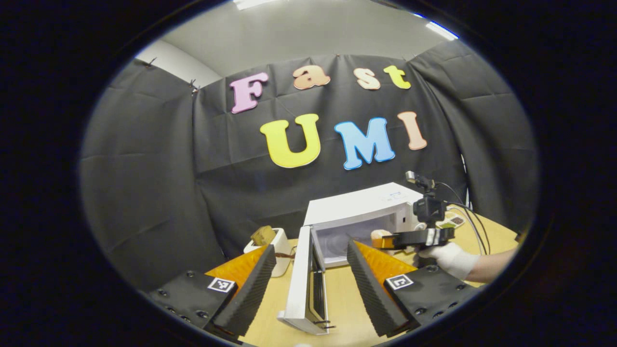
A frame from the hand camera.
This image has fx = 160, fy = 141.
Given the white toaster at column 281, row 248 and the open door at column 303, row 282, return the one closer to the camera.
The open door.
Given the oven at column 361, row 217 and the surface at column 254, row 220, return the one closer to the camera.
The oven at column 361, row 217.
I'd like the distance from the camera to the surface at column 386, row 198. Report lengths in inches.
Estimated at 21.2 in.
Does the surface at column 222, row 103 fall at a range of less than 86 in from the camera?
yes
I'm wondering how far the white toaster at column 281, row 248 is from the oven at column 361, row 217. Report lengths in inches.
My estimate is 15.3 in.
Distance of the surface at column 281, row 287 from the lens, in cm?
46.4 cm or so.
